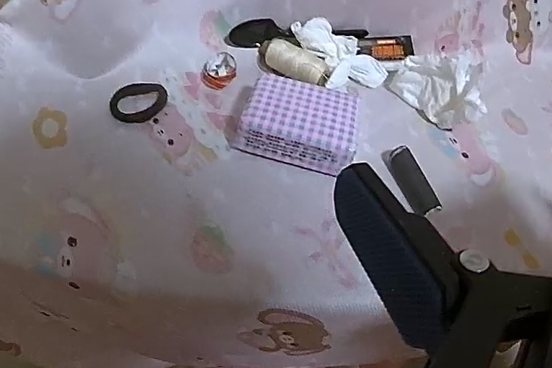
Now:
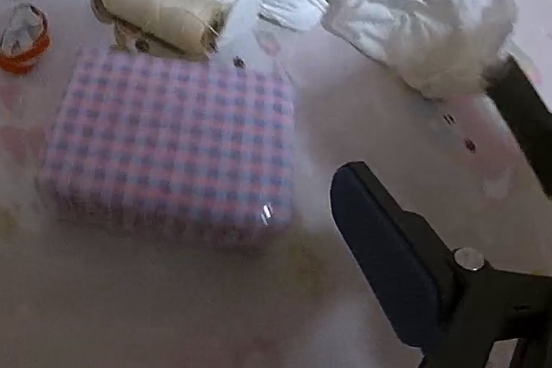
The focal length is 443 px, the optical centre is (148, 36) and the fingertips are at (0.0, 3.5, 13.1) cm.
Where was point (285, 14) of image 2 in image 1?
[363, 77]
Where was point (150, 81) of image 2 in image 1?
[296, 88]
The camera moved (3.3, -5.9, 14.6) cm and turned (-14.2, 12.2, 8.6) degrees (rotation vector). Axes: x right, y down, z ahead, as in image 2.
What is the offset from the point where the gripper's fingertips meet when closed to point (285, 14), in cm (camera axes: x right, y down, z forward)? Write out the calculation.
In image 1: (363, 77)
Lens distortion: significant, but it mostly cancels in the depth
With the camera's turn undone = (363, 77) rotated by (14.2, -12.2, -8.6) degrees = (254, -56)
Disparity in y = -56 - 14 = -70 px
Pixels from centre = -56 - 36 = -92 px
Depth = (focal length * move down - pixels from centre * move ahead) / disparity = (443 * (-5.9) - (-92) * 14.6) / (-70) = (-2613.7 - (-1343.2)) / (-70) = -1270.5 / (-70) = 18.1 cm
Right of the camera ~ 5.8 cm
Down from the camera ~ -0.9 cm
Offset = (right, down, depth) - fingertips = (5.8, -0.9, 18.1) - (0.0, 3.5, 13.1) = (5.8, -4.4, 5.0) cm
Would the fingertips close on that exact spot? no
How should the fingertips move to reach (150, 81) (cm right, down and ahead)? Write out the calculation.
In image 1: (296, 88)
Lens distortion: small
With the camera's turn undone = (296, 88) rotated by (14.2, -12.2, -8.6) degrees = (195, -37)
Disparity in y = -37 - 81 = -118 px
Pixels from centre = -37 - 36 = -73 px
Depth = (focal length * move down - pixels from centre * move ahead) / disparity = (443 * (-5.9) - (-73) * 14.6) / (-118) = (-2613.7 - (-1065.8)) / (-118) = -1547.9 / (-118) = 13.1 cm
Right of the camera = (x - centre x) * depth / focal length = (150 - 148) * 13.1 / 443 = 0.1 cm
Down from the camera = (y - centre y) * depth / focal length = (81 - 36) * 13.1 / 443 = 1.3 cm
Offset = (right, down, depth) - fingertips = (0.1, 1.3, 13.1) - (0.0, 3.5, 13.1) = (0.1, -2.2, 0.0) cm
Would the fingertips close on that exact spot? no
